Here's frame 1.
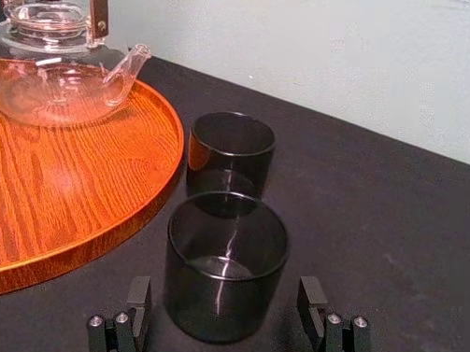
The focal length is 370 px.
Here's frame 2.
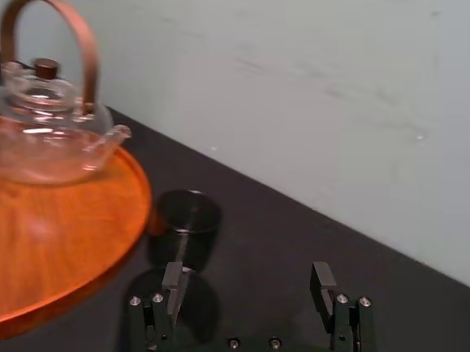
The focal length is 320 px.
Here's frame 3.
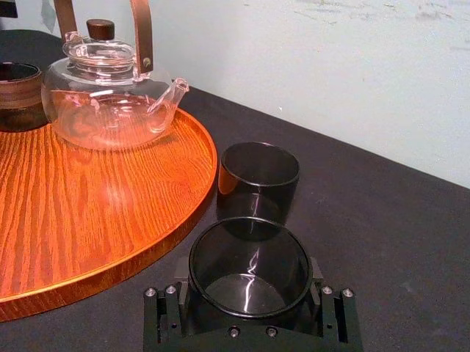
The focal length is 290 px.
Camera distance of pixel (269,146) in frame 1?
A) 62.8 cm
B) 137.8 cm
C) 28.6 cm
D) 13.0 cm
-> C)
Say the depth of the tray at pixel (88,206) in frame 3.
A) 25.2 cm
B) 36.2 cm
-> A)
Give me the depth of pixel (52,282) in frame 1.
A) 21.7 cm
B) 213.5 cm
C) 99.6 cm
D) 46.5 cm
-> A)
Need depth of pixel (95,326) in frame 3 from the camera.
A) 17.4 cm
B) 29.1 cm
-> A)
